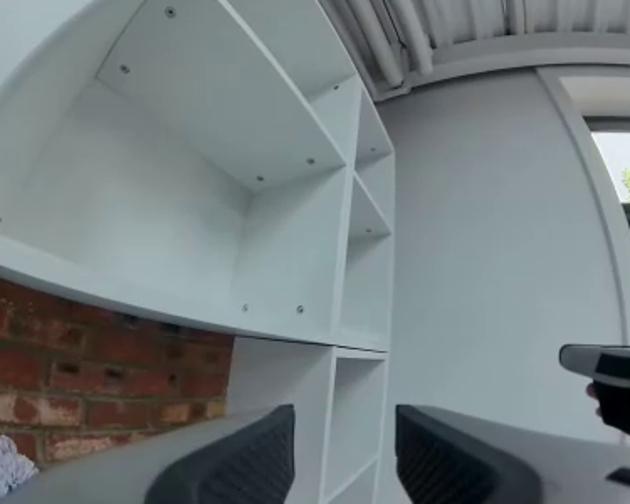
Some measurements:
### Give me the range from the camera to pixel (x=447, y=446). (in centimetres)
The depth is 6.5 centimetres.

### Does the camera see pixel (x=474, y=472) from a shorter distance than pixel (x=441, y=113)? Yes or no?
Yes

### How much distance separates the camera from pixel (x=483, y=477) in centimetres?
It's roughly 4.6 centimetres from the lens.

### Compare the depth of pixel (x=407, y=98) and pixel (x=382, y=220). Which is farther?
Farther: pixel (x=407, y=98)

